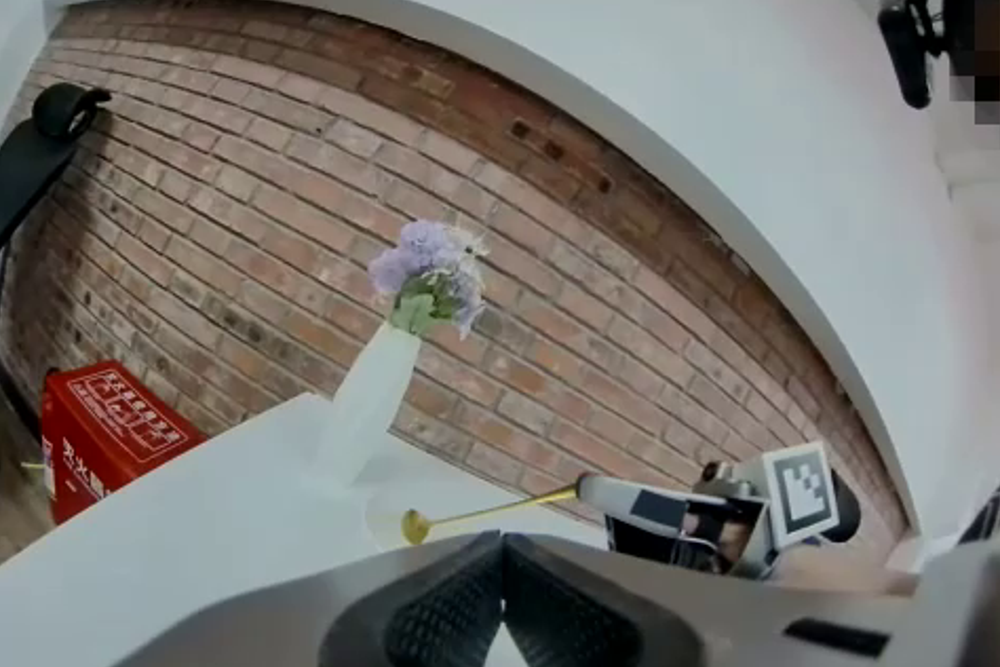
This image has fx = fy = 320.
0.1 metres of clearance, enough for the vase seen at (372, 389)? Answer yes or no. Yes
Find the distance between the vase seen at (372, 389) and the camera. 345 millimetres
